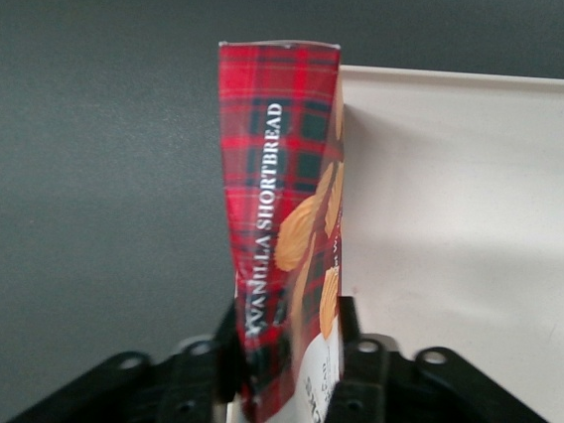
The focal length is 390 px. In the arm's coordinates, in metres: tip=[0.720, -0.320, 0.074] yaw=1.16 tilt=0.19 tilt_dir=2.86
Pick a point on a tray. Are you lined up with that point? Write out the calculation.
Tray: pixel (494, 225)
Spot straight below the gripper: (290, 313)
Gap right in the picture ~ 0.115 m
Gap up in the picture ~ 0.031 m
Picture right, in the arm's axes = (cos(yaw), sin(yaw)) = (cos(1.16), sin(1.16)) = (0.399, 0.917)
Picture up, in the arm's axes = (-sin(yaw), cos(yaw)) = (-0.917, 0.399)
Move = gap right * picture right + gap up * picture up = 0.115 * (0.399, 0.917) + 0.031 * (-0.917, 0.399) = (0.017, 0.118) m
Goal = tip + move = (0.720, -0.320) + (0.017, 0.118) = (0.737, -0.202) m
Length of the move = sqrt(0.017**2 + 0.118**2) = 0.119 m
Lined up (within 0.02 m)? 0.119 >= 0.02, so no
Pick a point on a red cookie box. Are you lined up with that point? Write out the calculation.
Red cookie box: pixel (281, 234)
Spot straight below the gripper: (290, 313)
Gap right in the picture ~ 0.003 m
Gap up in the picture ~ 0.038 m
Picture right, in the arm's axes = (cos(yaw), sin(yaw)) = (cos(1.16), sin(1.16)) = (0.399, 0.917)
Picture up, in the arm's axes = (-sin(yaw), cos(yaw)) = (-0.917, 0.399)
Move = gap right * picture right + gap up * picture up = 0.003 * (0.399, 0.917) + 0.038 * (-0.917, 0.399) = (-0.034, 0.018) m
Goal = tip + move = (0.720, -0.320) + (-0.034, 0.018) = (0.686, -0.302) m
Length of the move = sqrt((-0.034)**2 + 0.018**2) = 0.038 m
Lined up (within 0.02 m)? 0.038 >= 0.02, so no
